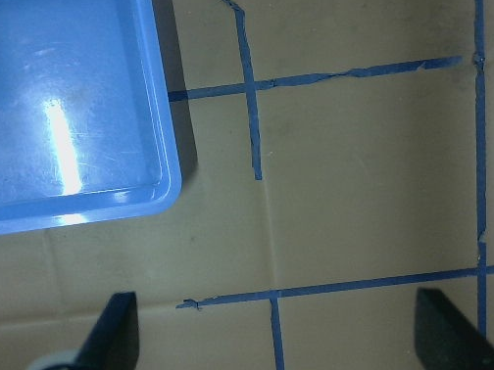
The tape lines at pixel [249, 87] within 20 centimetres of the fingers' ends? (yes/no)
no

